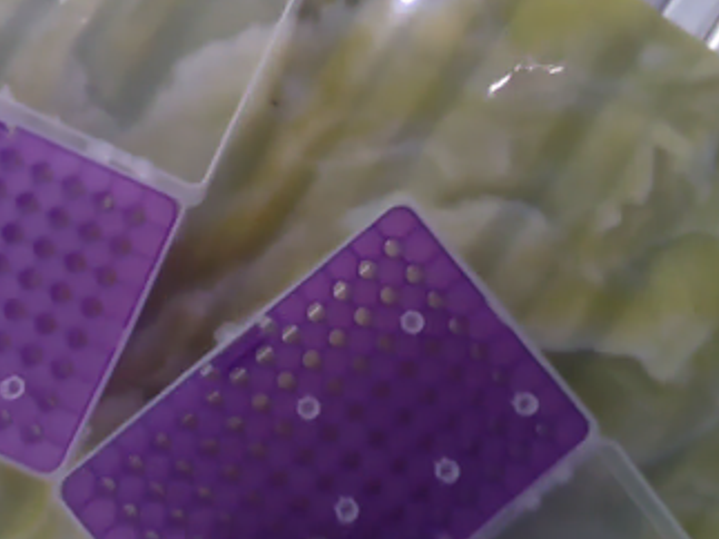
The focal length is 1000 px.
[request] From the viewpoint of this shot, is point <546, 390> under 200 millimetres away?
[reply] No.
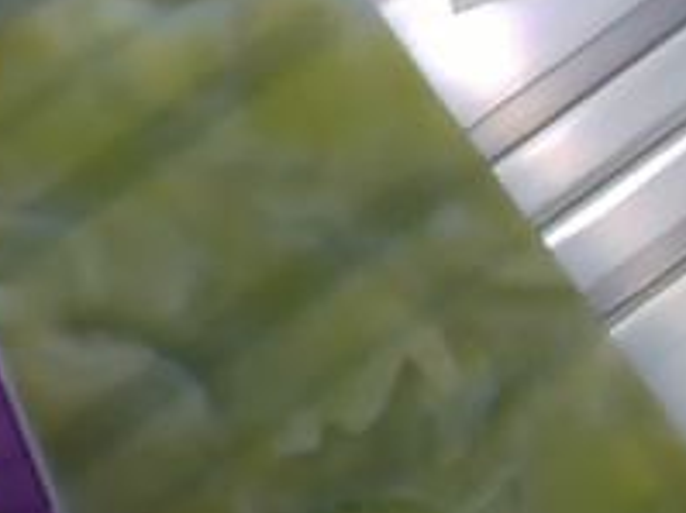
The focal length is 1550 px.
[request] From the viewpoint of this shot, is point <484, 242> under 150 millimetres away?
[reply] No.
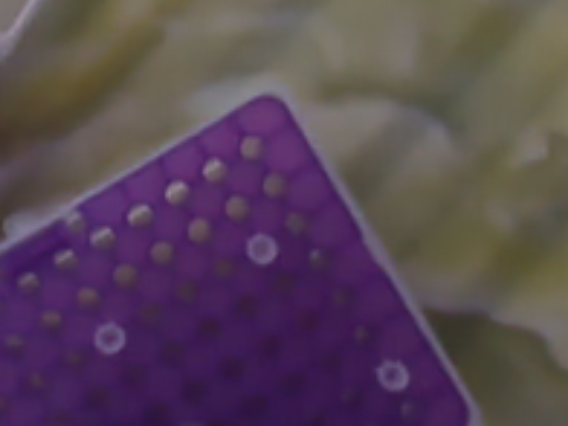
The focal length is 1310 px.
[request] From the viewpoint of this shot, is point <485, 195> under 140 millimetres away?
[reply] No.
